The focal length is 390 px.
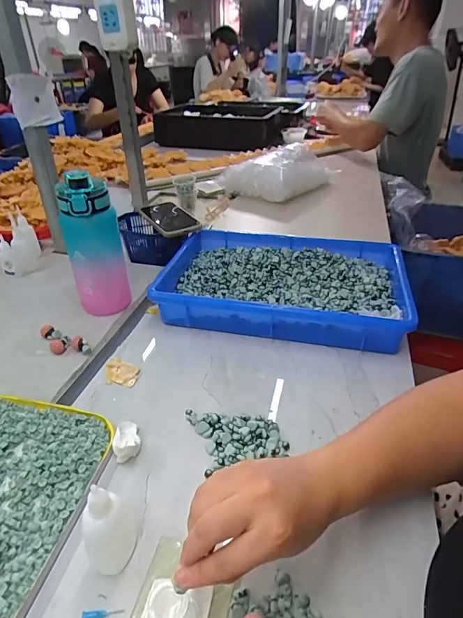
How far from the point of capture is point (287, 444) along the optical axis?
0.419 m

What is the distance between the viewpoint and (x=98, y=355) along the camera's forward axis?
1.804 ft

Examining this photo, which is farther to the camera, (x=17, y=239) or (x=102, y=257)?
(x=17, y=239)

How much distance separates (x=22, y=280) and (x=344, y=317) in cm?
57.3

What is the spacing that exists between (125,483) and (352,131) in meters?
1.372

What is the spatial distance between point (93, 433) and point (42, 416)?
2.93 inches

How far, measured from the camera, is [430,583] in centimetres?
29.8

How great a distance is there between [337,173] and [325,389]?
3.019 ft

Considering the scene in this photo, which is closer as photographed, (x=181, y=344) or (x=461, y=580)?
(x=461, y=580)

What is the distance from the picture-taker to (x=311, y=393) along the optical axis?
0.488 meters

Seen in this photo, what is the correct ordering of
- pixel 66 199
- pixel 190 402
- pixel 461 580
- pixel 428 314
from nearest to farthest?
pixel 461 580, pixel 190 402, pixel 66 199, pixel 428 314

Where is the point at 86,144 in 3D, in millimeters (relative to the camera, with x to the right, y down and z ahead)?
(-481, -549, 1313)

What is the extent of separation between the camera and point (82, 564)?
0.325 m

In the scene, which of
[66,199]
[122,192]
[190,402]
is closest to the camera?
[190,402]

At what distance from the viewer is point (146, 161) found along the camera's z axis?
1.415 m

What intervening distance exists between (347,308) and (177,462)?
1.019 feet

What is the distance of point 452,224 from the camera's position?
1.228m

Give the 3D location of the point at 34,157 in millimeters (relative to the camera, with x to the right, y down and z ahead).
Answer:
(-358, -275, 716)

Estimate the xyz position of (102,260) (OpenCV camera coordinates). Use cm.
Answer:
(-19.0, -7.1, 57.8)

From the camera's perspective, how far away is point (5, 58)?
2.044 ft

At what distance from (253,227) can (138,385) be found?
0.612m

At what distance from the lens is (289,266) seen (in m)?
0.690

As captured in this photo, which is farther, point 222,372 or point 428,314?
point 428,314
